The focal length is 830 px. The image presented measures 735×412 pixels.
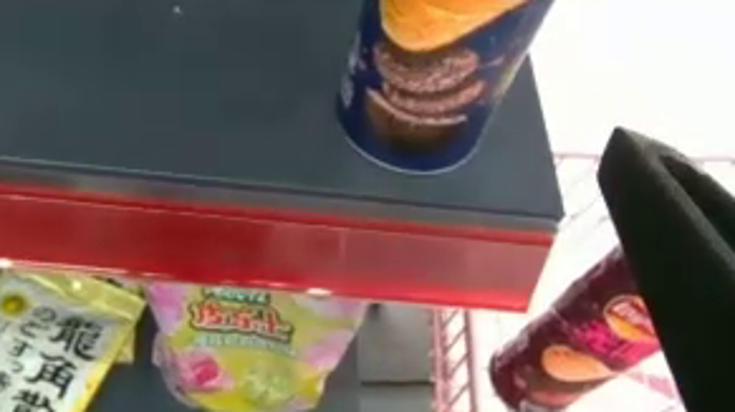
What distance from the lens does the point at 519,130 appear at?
0.387m

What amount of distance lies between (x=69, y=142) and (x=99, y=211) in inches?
1.30

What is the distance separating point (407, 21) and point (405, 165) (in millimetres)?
74

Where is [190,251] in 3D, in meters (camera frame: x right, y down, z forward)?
(-0.075, 0.019, 0.341)

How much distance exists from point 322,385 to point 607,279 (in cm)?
25.4

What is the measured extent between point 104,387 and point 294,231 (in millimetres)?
430

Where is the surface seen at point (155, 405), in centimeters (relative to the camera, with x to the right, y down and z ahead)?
(-18.4, 17.3, 69.7)

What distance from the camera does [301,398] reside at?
27.20 inches

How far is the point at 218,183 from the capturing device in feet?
1.100

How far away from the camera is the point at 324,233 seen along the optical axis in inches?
13.63

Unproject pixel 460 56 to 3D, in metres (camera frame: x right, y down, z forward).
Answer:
(0.032, -0.054, 0.308)

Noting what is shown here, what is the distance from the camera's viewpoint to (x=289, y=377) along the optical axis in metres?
0.659

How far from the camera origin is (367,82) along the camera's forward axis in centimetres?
33.4

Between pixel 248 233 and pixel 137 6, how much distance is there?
133 millimetres

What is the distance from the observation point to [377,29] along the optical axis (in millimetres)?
316

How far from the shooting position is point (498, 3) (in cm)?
28.9

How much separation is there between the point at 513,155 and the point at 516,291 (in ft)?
0.195

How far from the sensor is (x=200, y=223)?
334 mm
